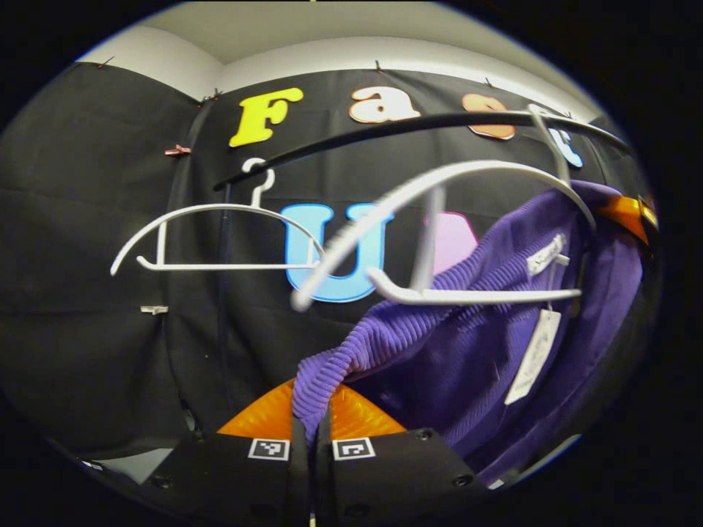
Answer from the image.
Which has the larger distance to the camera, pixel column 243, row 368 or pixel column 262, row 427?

pixel column 243, row 368

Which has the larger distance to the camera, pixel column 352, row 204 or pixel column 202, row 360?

pixel column 202, row 360

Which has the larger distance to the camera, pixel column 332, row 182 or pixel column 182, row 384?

pixel column 182, row 384

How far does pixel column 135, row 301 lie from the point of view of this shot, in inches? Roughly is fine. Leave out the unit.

24

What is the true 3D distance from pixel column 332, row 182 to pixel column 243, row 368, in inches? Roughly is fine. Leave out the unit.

30

